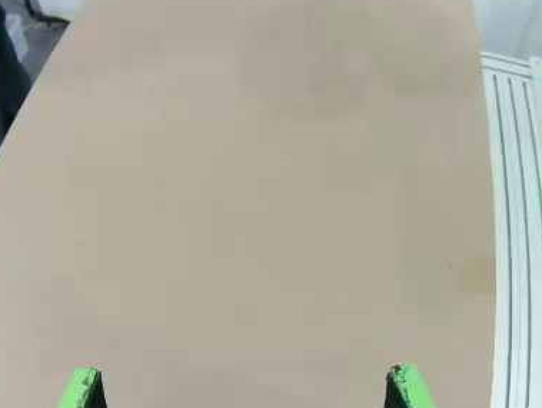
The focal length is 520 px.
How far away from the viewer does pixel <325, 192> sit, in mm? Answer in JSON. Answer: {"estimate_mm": 536}
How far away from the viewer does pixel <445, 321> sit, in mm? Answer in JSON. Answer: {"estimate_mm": 473}
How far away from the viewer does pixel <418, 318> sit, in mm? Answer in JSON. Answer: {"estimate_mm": 473}
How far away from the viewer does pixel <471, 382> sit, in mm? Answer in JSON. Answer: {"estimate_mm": 441}
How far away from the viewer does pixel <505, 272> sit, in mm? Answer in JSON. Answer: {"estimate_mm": 611}
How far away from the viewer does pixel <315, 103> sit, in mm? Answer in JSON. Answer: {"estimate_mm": 601}
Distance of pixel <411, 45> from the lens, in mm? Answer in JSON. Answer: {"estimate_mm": 667}
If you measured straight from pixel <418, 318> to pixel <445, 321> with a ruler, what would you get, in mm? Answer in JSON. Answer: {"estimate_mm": 28}
